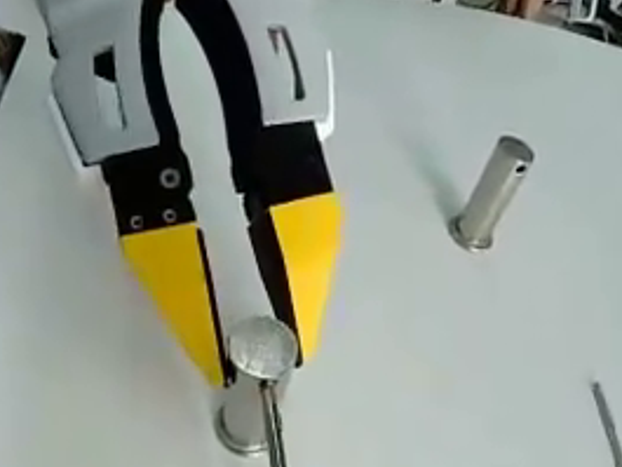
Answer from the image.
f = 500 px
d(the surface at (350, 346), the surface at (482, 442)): 7.2 centimetres
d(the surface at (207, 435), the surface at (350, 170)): 17.5 centimetres
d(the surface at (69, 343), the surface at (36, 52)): 28.5 centimetres
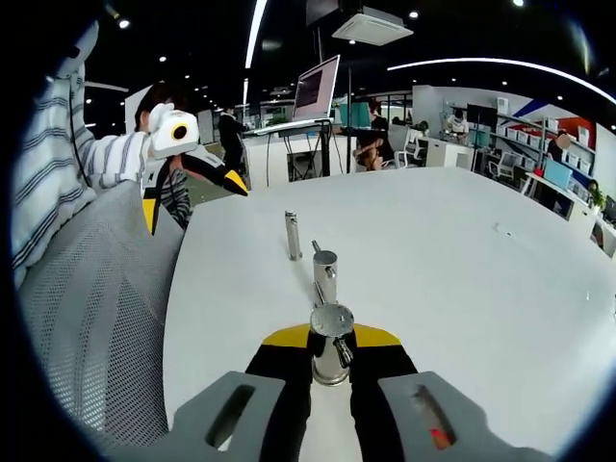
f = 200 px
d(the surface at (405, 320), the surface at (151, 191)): 32.3 centimetres
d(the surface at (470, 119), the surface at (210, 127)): 575.3 centimetres
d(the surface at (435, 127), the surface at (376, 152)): 409.4 centimetres
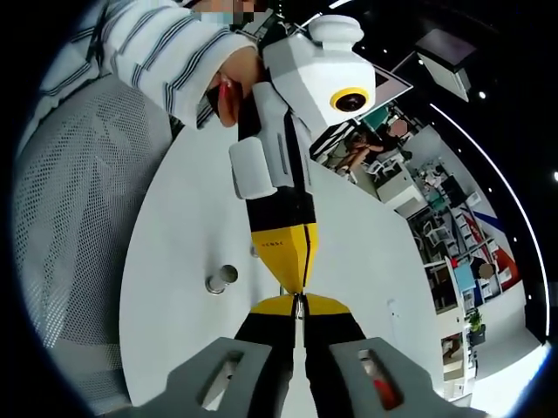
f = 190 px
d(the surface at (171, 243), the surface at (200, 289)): 7.0 centimetres
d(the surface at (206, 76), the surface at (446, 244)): 538.8 centimetres
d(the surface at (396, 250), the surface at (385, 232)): 8.6 centimetres
